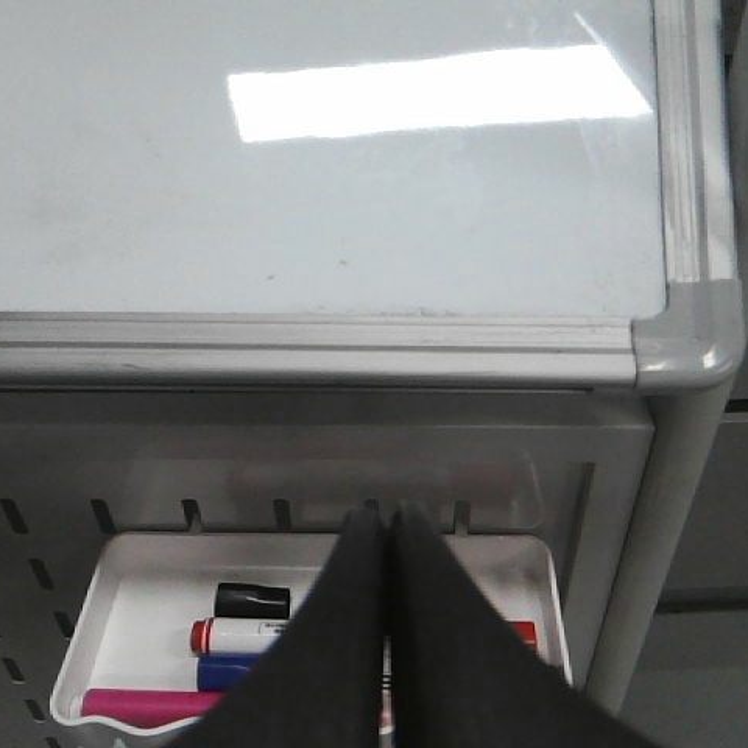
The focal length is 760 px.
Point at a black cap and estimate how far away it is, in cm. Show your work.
Position in the image: (251, 599)
Opposite edges: (216, 600), (290, 603)
Span in the image = sqrt((290 - 216)**2 + (603 - 600)**2) = 74 px
Physical span ~ 3.3 cm
Distance from the camera = focal length * physical span / span in the image = 760 * 3.3 / 74 = 33.9 cm
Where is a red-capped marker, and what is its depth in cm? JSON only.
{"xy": [239, 633], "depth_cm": 32.5}
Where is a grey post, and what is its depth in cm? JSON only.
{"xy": [695, 468], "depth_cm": 29.5}
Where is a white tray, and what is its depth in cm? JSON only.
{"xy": [133, 568], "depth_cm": 34.6}
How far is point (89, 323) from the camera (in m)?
0.23
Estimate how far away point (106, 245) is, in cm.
23.4
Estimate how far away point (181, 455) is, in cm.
30.9
